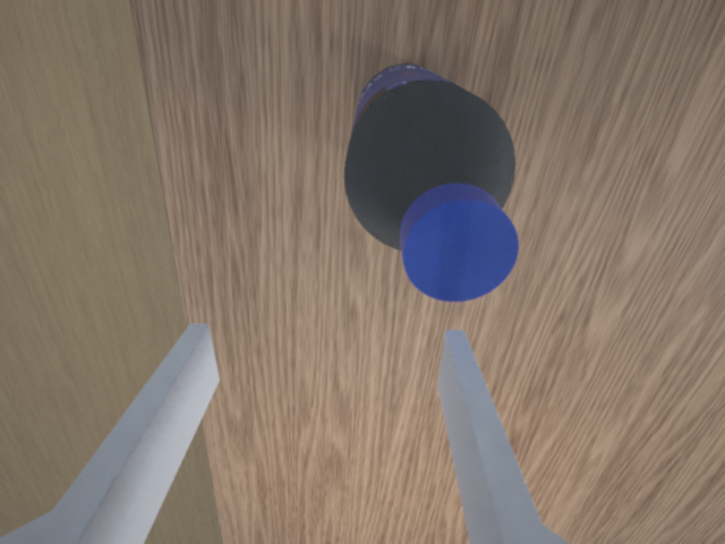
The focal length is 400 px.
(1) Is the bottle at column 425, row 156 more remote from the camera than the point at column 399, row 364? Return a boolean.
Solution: false
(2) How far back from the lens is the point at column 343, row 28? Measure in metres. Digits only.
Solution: 0.270
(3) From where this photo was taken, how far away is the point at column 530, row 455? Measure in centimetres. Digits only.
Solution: 48.5
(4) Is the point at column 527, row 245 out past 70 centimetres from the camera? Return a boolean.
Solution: false
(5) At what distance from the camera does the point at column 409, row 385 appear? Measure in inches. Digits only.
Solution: 17.0
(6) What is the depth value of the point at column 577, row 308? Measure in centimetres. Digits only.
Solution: 37.9
